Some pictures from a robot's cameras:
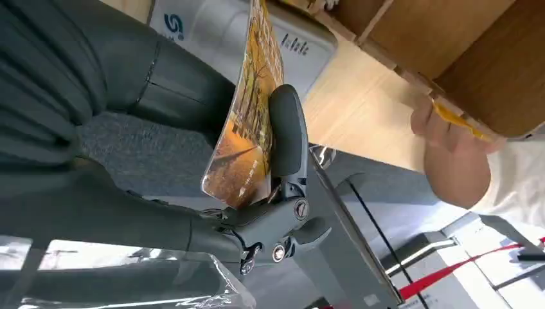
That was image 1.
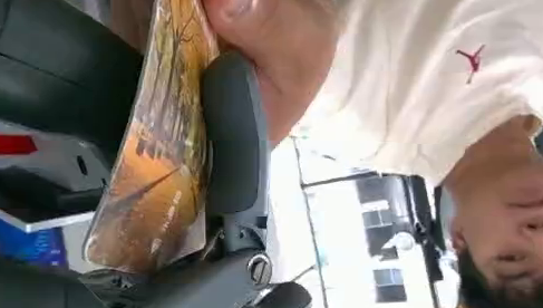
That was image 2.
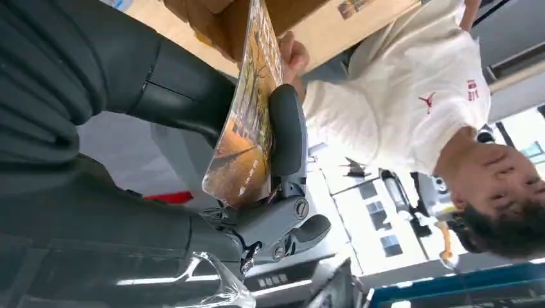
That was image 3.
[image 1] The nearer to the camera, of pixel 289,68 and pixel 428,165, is pixel 289,68.
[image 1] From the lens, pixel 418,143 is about 17.4 inches away.
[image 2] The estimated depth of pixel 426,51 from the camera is 27.0 inches.
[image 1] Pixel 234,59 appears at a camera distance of 7.5 inches.
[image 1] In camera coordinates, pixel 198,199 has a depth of 65.0 inches.
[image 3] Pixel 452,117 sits 26.1 inches from the camera.
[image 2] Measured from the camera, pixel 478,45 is 27.1 inches away.
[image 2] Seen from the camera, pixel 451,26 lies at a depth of 26.7 inches.
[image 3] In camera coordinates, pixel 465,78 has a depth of 26.7 inches.
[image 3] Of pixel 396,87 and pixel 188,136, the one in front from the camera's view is pixel 396,87.
